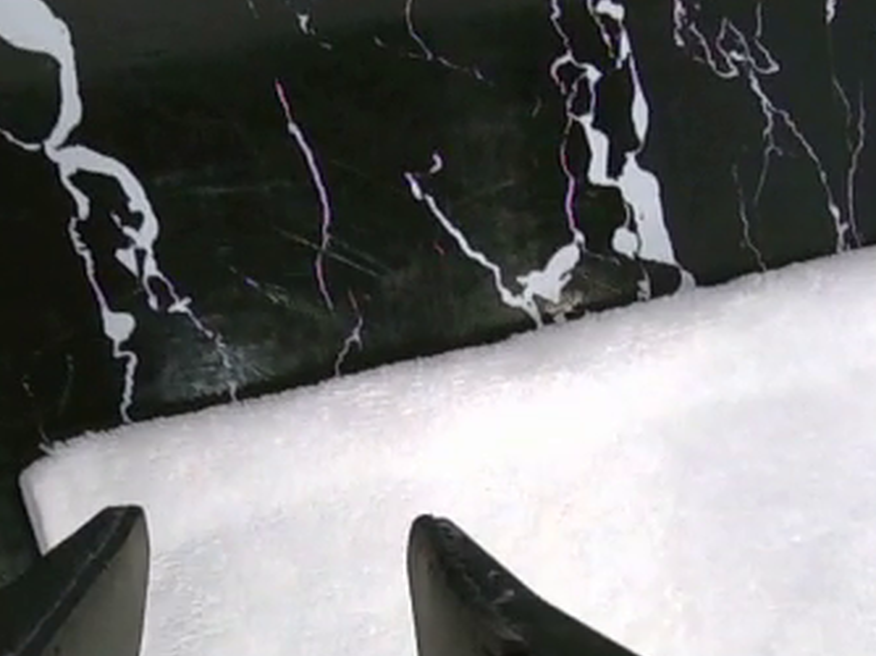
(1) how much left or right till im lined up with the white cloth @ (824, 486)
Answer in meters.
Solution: Roughly 0.159 m to the right.
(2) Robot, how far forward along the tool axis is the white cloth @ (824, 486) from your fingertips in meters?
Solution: 0.095 m from the fingertips.
